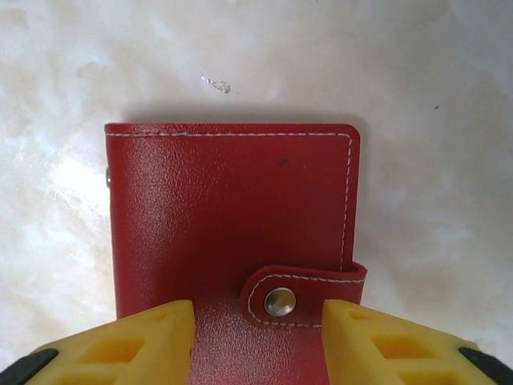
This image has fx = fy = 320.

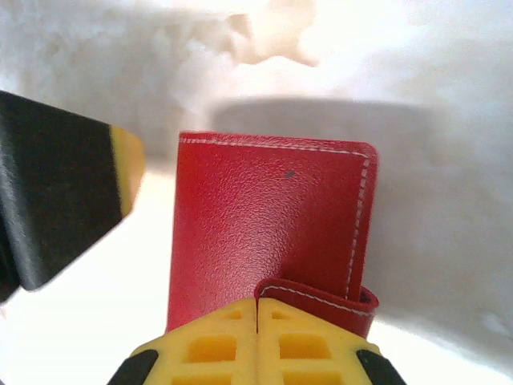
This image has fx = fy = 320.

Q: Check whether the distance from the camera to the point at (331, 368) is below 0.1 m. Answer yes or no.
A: Yes.
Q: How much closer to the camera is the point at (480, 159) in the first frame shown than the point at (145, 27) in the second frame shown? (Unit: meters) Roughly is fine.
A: 0.05 m.
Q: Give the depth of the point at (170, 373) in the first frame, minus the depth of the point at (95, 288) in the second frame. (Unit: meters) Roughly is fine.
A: -0.12 m.
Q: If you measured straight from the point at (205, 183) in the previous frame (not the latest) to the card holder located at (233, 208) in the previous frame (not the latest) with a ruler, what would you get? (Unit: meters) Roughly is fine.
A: Around 0.01 m.
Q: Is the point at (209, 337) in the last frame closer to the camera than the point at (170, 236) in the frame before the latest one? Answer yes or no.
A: Yes.
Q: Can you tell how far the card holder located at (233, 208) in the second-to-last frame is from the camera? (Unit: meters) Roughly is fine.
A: Around 0.09 m.
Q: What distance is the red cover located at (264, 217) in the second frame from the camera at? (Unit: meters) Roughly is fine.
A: Around 0.10 m.
